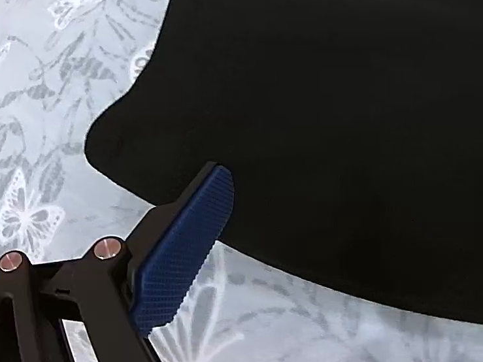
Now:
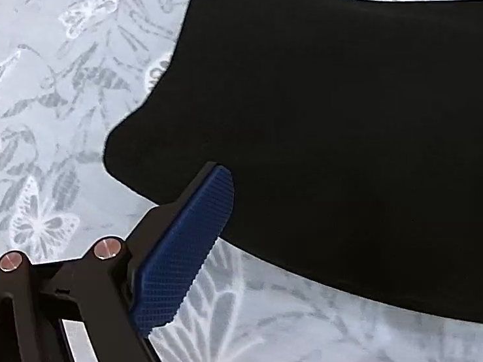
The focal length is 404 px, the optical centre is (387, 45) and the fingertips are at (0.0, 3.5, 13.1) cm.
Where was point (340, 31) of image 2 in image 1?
[329, 18]
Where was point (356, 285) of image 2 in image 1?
[355, 286]
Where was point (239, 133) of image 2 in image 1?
[221, 122]
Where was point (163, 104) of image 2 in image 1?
[147, 93]
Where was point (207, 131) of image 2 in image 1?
[189, 120]
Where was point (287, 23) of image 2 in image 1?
[275, 9]
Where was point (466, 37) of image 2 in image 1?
[457, 22]
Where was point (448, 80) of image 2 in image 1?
[437, 67]
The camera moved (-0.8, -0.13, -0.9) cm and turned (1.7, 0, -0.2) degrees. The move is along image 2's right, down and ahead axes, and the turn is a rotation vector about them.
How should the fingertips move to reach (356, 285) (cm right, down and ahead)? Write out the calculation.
In image 1: (355, 286)
Lens distortion: too large to triangulate
Estimated depth ≈ 16.7 cm
Right of the camera ≈ -1.5 cm
Down from the camera ≈ 11.4 cm
From the fingertips = (right, down, depth) - fingertips = (-1.5, 11.4, 16.7) - (0.0, 3.5, 13.1) = (-1.5, 7.9, 3.6) cm
Between the fingers? no
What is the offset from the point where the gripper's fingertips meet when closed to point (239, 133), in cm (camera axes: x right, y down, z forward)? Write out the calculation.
In image 1: (221, 122)
Lens distortion: too large to triangulate
Estimated depth ≈ 21.2 cm
Right of the camera ≈ -8.3 cm
Down from the camera ≈ 4.9 cm
From the fingertips = (right, down, depth) - fingertips = (-8.3, 4.9, 21.2) - (0.0, 3.5, 13.1) = (-8.3, 1.4, 8.1) cm
Between the fingers? no
